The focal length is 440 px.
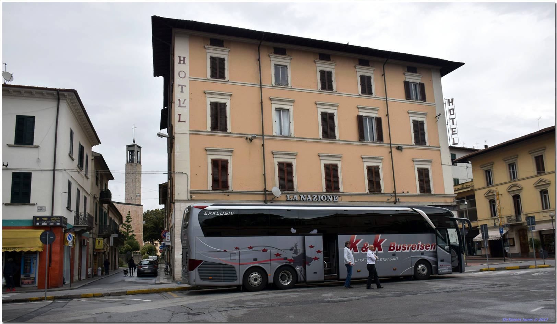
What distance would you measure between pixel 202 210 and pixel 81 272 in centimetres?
2129

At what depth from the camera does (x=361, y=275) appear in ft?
59.5

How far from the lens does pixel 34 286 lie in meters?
23.2

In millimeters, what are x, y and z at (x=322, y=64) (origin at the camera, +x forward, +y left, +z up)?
(28875, -2889, 6357)

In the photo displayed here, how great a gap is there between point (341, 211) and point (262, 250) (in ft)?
12.2

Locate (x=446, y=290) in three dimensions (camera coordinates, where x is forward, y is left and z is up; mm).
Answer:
(14000, -5283, -4055)

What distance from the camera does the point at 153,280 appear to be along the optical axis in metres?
29.2

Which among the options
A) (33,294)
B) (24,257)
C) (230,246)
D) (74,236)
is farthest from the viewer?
(74,236)

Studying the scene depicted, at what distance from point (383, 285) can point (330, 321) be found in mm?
8160

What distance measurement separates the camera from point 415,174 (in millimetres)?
29375

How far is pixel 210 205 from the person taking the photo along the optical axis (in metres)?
16.6

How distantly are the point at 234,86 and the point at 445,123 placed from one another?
15351 mm

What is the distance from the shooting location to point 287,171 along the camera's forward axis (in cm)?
2627

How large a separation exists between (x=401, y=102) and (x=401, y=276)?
13748 mm

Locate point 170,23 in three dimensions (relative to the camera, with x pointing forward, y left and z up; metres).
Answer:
(25.39, 6.17, 7.90)

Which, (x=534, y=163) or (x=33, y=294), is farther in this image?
(x=534, y=163)

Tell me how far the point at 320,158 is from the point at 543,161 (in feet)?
76.3

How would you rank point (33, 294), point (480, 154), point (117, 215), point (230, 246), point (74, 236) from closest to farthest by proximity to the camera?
point (230, 246) → point (33, 294) → point (74, 236) → point (480, 154) → point (117, 215)

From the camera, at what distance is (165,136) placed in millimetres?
24062

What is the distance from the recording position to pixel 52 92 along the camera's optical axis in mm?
24641

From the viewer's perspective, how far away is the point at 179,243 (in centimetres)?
2356

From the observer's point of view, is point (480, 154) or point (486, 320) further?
point (480, 154)

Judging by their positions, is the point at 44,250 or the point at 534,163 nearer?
the point at 44,250
